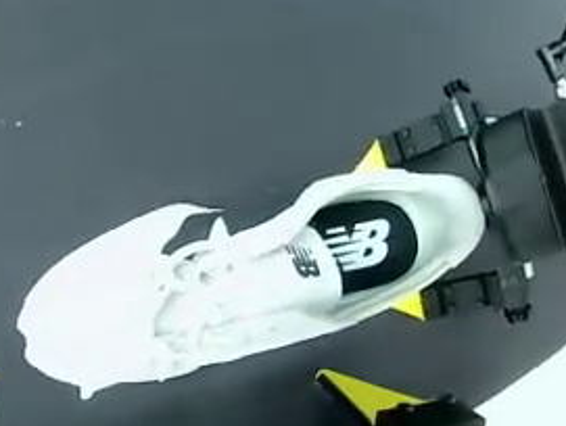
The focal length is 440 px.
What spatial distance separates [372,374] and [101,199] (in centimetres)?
24.5

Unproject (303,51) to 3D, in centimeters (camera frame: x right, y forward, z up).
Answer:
(2.2, 34.6, 13.1)

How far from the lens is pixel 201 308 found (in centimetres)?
22.4

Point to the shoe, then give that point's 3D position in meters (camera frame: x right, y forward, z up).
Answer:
(222,285), at (-0.031, 0.229, -0.038)

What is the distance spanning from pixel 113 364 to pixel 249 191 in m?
0.160

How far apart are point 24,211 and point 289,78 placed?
232mm

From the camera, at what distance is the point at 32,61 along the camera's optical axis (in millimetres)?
307

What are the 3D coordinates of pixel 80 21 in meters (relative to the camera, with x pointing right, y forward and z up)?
(-0.162, 0.319, 0.166)

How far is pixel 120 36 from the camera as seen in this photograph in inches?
12.68

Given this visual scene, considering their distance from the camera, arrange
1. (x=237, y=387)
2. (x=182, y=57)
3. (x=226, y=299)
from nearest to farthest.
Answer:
(x=226, y=299) → (x=237, y=387) → (x=182, y=57)

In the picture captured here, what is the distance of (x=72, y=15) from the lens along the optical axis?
0.318 meters

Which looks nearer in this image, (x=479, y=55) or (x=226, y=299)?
(x=226, y=299)

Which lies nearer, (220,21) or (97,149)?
(97,149)

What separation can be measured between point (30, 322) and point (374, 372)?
0.819 ft

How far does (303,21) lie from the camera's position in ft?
1.150

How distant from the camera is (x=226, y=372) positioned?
0.300 metres

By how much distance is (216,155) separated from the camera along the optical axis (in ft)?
1.050

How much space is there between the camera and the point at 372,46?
0.357m
